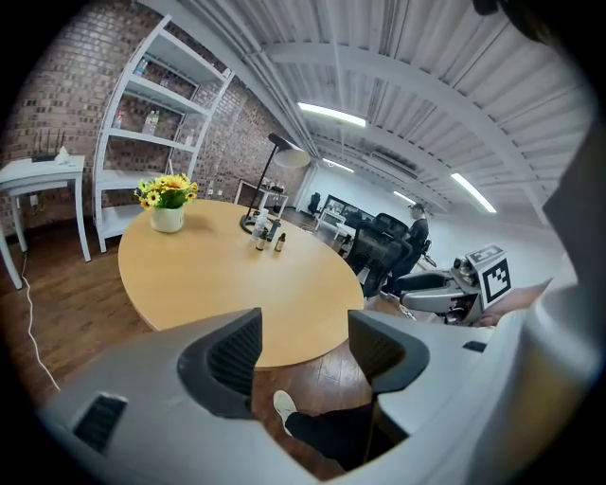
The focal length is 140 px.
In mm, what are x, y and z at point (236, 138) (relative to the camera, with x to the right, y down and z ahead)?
(-1333, -1912, 2228)

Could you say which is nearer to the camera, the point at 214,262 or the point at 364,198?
the point at 214,262

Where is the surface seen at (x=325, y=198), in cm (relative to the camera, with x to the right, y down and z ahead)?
(71.4, -153.4, 524.2)

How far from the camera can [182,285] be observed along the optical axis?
248mm

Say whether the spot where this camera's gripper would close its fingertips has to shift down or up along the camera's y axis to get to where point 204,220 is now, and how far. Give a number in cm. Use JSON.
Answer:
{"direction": "up", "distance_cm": 13.5}

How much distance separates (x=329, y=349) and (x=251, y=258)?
1.192ft

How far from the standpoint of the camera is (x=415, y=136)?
207.5 cm

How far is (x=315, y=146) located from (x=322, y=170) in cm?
94.0

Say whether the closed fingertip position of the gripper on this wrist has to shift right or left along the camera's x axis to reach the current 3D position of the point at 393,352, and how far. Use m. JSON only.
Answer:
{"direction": "right", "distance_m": 0.026}

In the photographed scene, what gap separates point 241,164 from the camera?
8.997 feet

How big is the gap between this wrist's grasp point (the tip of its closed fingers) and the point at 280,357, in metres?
0.20

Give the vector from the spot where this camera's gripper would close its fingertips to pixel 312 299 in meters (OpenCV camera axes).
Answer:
(0.012, 0.130, 0.301)

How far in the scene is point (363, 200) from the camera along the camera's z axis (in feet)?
15.97

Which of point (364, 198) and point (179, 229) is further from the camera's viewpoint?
point (364, 198)

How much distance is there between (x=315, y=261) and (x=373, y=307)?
1.88m

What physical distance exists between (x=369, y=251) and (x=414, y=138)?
2.85 m

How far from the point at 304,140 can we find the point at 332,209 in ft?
8.48

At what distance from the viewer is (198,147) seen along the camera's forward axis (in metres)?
1.20

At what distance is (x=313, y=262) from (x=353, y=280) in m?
0.21

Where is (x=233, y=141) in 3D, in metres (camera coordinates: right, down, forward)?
(-1.374, -1.840, 2.212)

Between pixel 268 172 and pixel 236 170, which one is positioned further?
pixel 268 172

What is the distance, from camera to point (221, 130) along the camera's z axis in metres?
1.84

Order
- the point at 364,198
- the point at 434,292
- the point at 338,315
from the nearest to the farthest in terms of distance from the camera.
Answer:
the point at 434,292 → the point at 338,315 → the point at 364,198

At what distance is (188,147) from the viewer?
3.592 ft

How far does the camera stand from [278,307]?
1.088 feet

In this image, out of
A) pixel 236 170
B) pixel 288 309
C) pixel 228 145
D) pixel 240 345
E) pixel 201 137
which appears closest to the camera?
pixel 240 345

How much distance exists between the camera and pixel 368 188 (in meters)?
4.75
